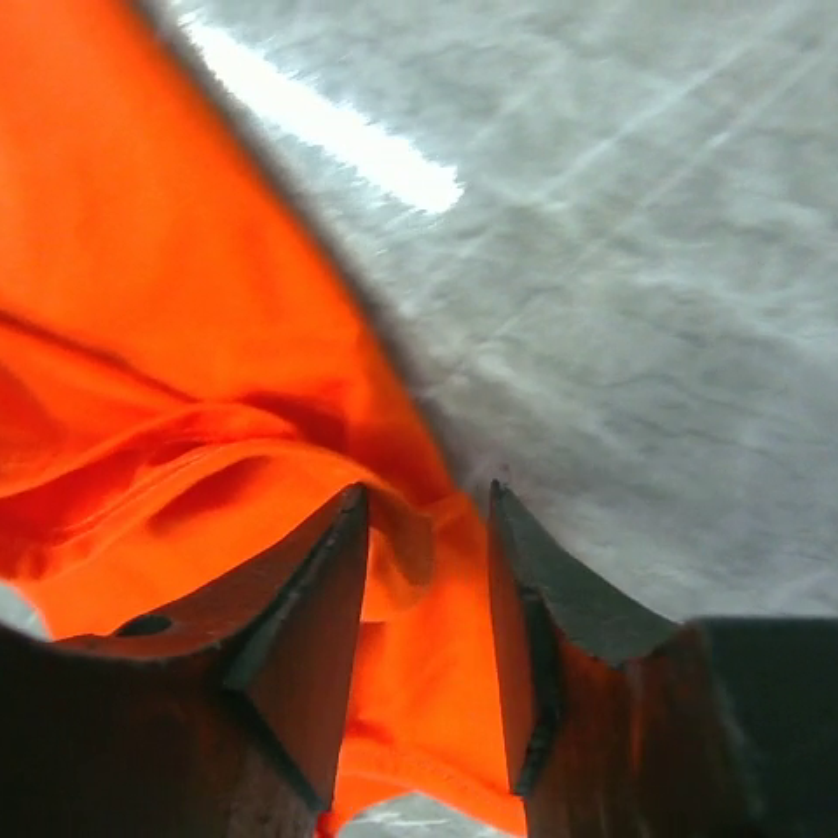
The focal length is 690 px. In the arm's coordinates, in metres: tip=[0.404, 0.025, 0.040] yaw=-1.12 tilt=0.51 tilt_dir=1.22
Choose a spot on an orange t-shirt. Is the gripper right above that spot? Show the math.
Orange t-shirt: at (131, 370)
Spot straight below the gripper: (468, 440)
Gap right in the image: about -0.096 m
Gap up in the image: about 0.006 m
Image right, in the arm's axes = (cos(yaw), sin(yaw)) = (cos(-1.12), sin(-1.12)) = (0.436, -0.900)
Image up, in the arm's axes = (-sin(yaw), cos(yaw)) = (0.900, 0.436)
Move = gap right * image right + gap up * image up = -0.096 * (0.436, -0.900) + 0.006 * (0.900, 0.436) = (-0.036, 0.089) m
New position = tip + move = (0.404, 0.025) + (-0.036, 0.089) = (0.368, 0.114) m
Distance to move = sqrt((-0.036)^2 + 0.089^2) = 0.096 m
Lined up (within 0.02 m)? 0.096 >= 0.02, so no
